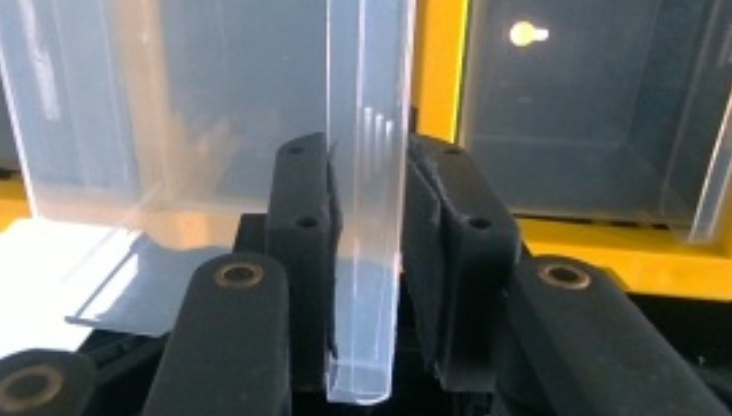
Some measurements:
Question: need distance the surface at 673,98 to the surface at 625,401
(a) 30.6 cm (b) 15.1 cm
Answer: b

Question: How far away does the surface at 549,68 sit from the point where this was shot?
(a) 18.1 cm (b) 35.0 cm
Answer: a

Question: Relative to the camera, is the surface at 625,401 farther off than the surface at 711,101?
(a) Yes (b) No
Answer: b

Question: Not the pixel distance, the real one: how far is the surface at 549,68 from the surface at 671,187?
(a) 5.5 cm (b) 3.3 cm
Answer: a

